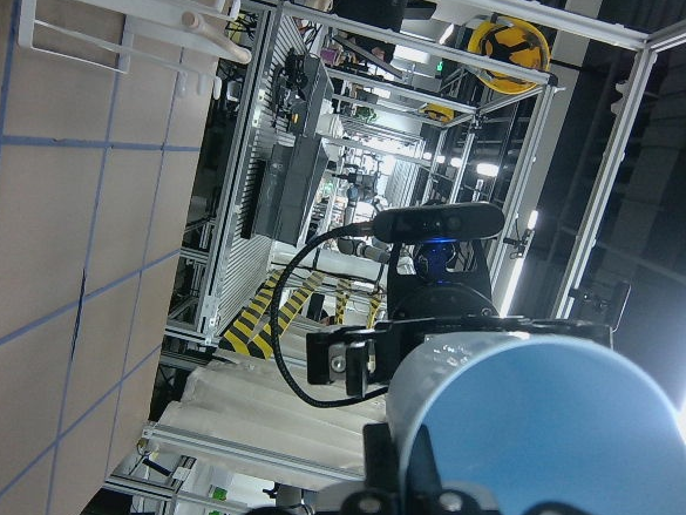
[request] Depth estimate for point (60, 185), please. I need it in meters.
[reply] 0.613
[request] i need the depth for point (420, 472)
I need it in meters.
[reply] 0.128
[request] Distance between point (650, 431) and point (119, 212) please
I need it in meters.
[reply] 0.741
